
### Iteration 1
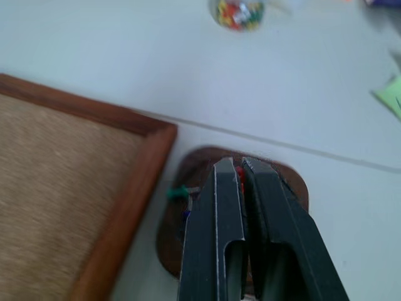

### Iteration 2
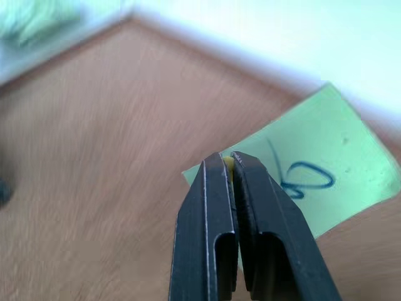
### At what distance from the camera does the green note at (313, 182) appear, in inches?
4.4 inches

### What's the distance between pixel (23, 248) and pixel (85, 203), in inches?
1.5 inches

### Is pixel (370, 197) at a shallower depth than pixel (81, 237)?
yes

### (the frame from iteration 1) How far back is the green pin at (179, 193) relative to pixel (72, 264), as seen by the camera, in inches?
1.1 inches

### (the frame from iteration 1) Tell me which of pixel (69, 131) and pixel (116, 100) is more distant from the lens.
pixel (116, 100)

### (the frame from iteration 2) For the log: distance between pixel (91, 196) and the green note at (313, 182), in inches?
4.9 inches

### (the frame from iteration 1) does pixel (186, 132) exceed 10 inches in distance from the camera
no

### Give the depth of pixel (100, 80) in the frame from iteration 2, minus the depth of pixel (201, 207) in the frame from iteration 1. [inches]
6.1 inches

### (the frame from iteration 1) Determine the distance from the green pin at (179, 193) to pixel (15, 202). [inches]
3.9 inches

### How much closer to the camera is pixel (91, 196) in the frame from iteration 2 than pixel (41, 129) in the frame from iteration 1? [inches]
1.0 inches

